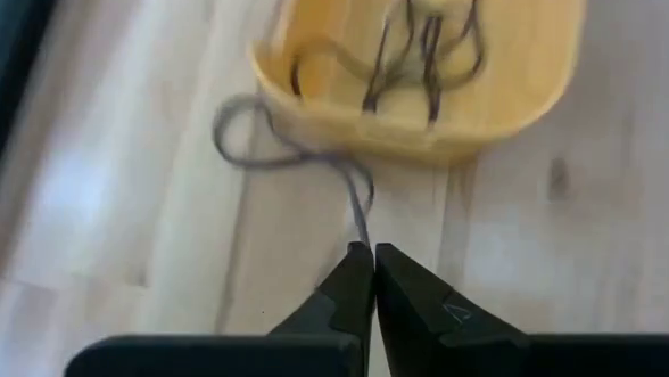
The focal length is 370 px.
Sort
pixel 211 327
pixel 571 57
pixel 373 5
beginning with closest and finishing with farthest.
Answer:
pixel 571 57 → pixel 211 327 → pixel 373 5

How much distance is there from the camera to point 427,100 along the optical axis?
172 mm

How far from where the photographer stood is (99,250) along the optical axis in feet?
0.587

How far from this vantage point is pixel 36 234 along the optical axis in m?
0.185

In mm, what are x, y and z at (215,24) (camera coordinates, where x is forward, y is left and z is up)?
(201, 64, 89)

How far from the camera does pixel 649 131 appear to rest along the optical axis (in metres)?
0.160

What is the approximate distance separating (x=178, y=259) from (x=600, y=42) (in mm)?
224

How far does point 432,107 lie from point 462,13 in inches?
2.09

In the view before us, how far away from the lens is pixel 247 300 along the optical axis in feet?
0.541

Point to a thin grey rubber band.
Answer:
[271, 146]

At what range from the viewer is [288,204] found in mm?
172

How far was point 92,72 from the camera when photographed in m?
0.203

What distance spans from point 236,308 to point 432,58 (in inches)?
5.81

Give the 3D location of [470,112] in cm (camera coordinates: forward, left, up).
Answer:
(16.8, -6.2, 3.5)

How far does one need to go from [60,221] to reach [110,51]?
9.5 centimetres

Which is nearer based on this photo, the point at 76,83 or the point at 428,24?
the point at 428,24

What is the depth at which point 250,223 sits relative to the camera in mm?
173

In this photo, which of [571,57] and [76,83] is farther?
[76,83]
